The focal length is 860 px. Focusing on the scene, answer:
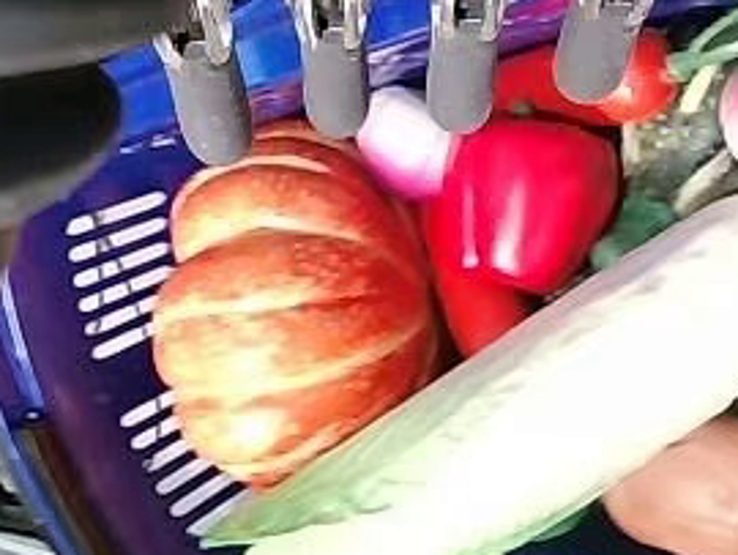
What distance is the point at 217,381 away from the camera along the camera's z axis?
44.4 cm

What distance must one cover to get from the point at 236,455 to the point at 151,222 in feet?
0.51

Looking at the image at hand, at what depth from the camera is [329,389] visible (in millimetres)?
446

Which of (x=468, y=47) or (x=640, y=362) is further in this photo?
(x=640, y=362)

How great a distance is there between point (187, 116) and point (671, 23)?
32.5 cm

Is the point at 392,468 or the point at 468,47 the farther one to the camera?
the point at 392,468

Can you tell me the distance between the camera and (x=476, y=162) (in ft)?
1.45

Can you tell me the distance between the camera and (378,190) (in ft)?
1.55

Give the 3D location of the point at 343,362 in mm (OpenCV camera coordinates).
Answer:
(-14, 44, 446)

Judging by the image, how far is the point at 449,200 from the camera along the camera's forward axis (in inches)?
17.92

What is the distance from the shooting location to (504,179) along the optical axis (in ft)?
1.43

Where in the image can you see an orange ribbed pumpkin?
[291,313]

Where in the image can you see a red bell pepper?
(515,200)

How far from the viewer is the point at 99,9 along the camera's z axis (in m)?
0.06

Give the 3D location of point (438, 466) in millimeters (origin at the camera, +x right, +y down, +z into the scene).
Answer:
(33, 91, 407)

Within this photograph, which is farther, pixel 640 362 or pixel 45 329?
pixel 45 329

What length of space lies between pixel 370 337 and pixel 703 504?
7.29 inches

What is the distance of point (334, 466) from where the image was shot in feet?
1.41
